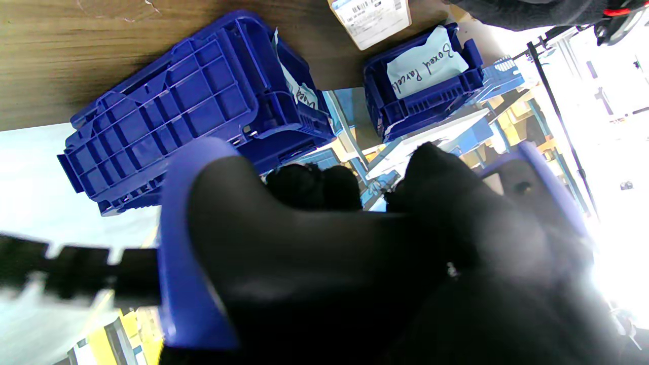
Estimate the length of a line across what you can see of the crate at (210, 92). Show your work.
Real span ≈ 34.6 cm
Edge pixels: (70, 182), (307, 64)
Apparent span = √((307 - 70)² + (182 - 64)²) = 265 px
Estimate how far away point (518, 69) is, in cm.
111.7
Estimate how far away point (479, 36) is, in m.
0.67
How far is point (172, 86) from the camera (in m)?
0.27
